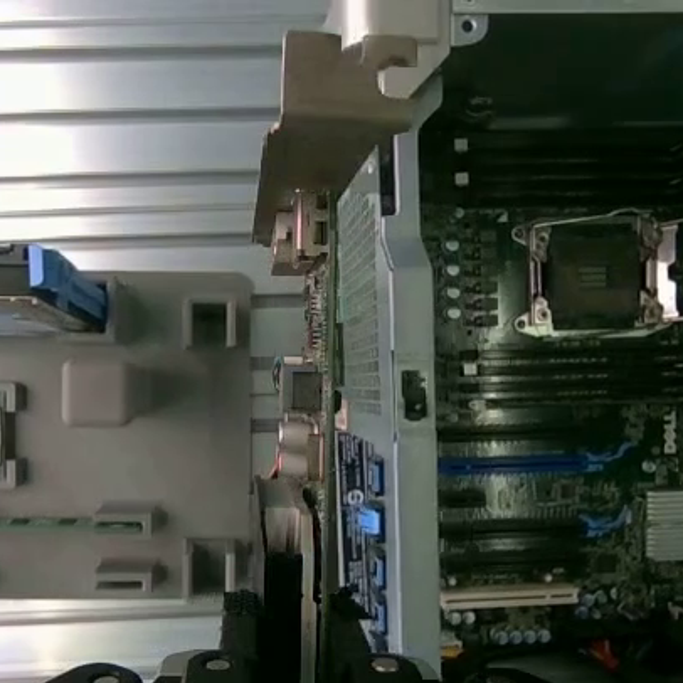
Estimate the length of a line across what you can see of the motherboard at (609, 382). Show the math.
Physical size ~ 31.1 cm
Opposite edges: (609, 130), (609, 623)
Size in pixels = 623 - 130 = 493 px
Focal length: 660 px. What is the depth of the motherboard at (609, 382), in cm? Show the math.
Depth = focal length * physical size / size in pixels = 660 * 31.1 / 493 = 41.6 cm
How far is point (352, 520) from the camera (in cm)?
41.8
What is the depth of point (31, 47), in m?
0.417
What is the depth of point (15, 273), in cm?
26.9
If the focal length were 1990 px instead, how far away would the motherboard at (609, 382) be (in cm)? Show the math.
Depth = focal length * physical size / size in pixels = 1990 * 31.1 / 493 = 125.5 cm
